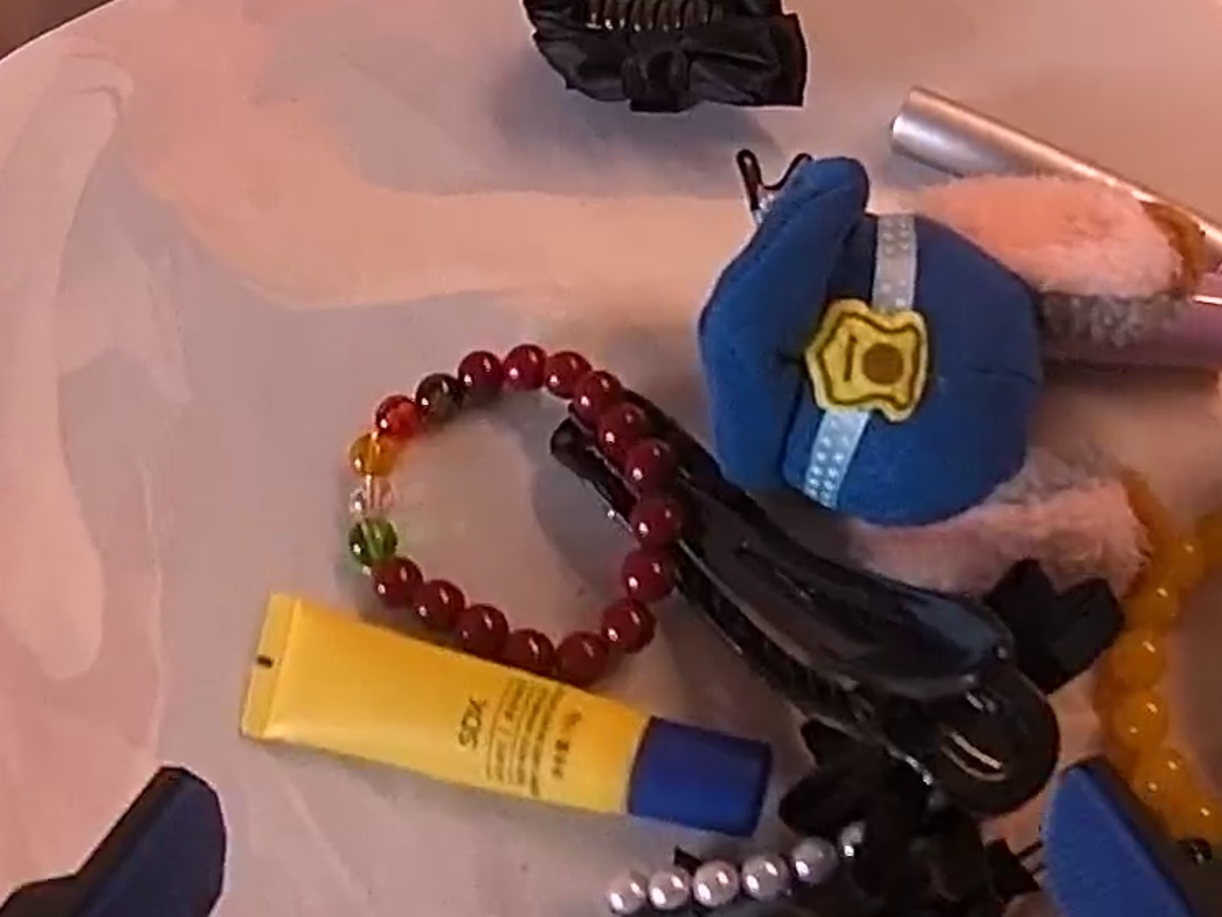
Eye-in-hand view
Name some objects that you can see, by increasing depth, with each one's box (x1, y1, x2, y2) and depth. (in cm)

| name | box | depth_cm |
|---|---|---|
| blue hat plush toy | [699, 159, 1044, 525] | 15.6 |
| yellow tube | [241, 593, 770, 834] | 18.2 |

